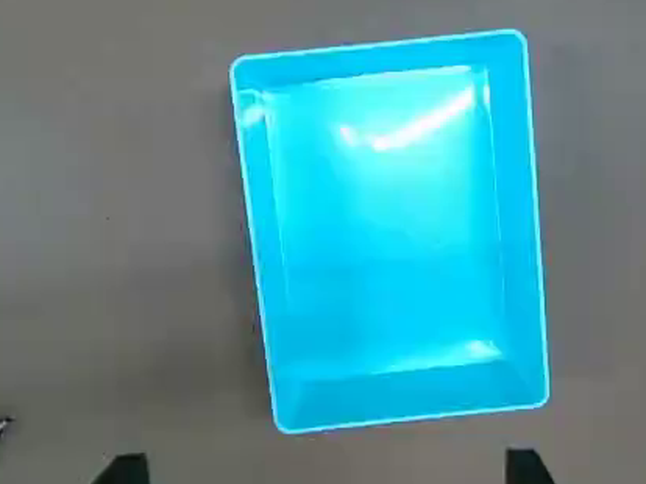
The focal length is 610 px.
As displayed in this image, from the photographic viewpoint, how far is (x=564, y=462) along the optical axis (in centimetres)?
62.0

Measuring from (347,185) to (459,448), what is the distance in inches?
11.81

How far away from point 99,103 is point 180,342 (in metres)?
0.25

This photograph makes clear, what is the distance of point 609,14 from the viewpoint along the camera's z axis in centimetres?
56.2

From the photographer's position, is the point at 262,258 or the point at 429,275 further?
the point at 429,275

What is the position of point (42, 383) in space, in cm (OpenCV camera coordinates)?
(-28.7, 14.6, 64.2)

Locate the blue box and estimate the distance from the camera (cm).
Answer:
(387, 224), 59.8 cm

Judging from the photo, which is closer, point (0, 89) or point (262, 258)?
point (262, 258)

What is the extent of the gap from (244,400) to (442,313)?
0.22 metres

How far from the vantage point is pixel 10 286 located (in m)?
0.63

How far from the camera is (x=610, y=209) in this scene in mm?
585

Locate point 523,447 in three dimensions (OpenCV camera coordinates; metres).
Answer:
(0.211, 0.216, 0.620)

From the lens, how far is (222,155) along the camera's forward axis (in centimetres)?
60.1

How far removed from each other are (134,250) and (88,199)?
0.07 m

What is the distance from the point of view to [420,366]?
614 millimetres

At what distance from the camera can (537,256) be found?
1.627ft

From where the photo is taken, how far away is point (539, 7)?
565 millimetres
